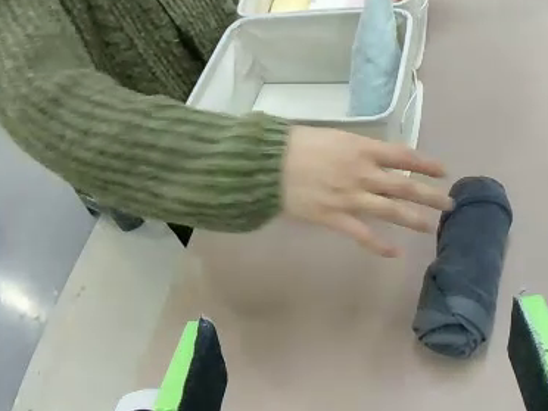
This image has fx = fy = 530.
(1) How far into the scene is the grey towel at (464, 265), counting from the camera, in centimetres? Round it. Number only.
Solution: 52
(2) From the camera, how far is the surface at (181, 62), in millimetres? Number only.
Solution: 777
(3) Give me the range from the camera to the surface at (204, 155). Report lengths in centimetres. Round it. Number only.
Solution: 43
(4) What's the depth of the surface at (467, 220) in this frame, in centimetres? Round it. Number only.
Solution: 55
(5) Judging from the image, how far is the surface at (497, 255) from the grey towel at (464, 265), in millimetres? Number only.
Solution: 44
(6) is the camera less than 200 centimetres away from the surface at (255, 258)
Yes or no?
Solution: Yes.
